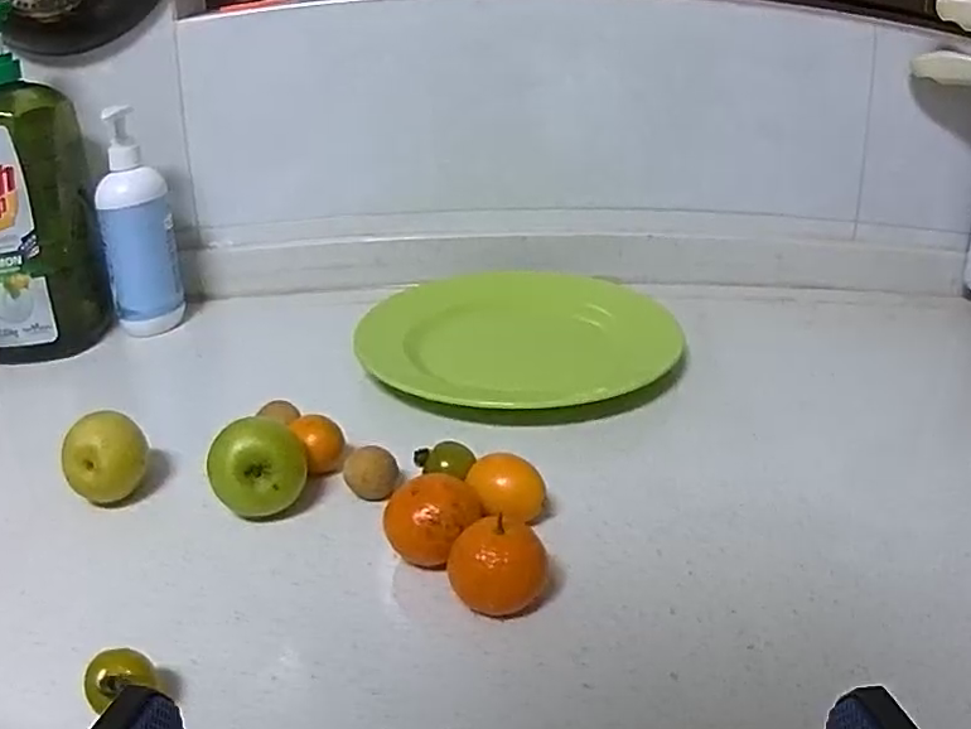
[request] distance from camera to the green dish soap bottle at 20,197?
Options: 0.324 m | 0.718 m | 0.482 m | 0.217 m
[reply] 0.482 m
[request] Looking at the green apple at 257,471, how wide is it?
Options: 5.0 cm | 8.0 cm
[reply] 5.0 cm
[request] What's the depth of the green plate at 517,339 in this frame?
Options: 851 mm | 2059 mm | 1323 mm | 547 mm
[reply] 547 mm
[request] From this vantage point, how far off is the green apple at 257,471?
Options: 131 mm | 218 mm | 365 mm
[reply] 365 mm
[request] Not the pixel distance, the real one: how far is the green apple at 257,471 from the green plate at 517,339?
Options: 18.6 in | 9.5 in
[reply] 9.5 in
